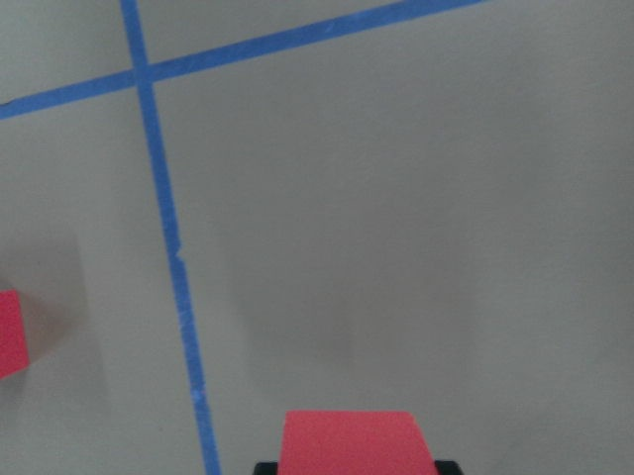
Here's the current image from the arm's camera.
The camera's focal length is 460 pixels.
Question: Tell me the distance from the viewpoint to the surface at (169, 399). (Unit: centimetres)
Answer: 27.2 cm

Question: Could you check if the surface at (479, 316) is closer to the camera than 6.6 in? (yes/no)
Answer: no

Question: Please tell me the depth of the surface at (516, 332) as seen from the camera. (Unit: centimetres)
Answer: 23.5 cm

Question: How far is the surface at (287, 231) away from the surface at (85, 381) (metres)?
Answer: 0.160 m

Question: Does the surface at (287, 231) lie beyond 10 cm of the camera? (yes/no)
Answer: yes

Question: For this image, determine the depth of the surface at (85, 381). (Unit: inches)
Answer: 11.1 in

